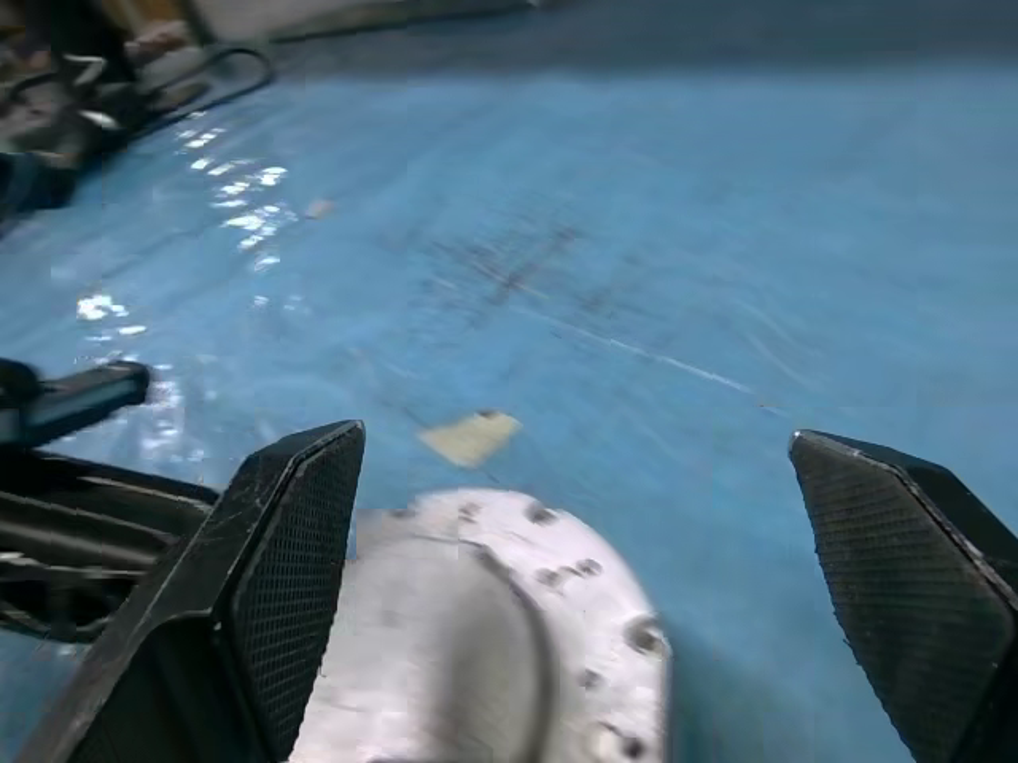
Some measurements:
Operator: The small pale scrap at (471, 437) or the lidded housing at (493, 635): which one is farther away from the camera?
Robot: The small pale scrap is farther.
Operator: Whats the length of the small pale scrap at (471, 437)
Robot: My estimate is 3.0 centimetres.
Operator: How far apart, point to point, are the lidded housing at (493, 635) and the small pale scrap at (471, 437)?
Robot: Around 9.5 centimetres, point to point.
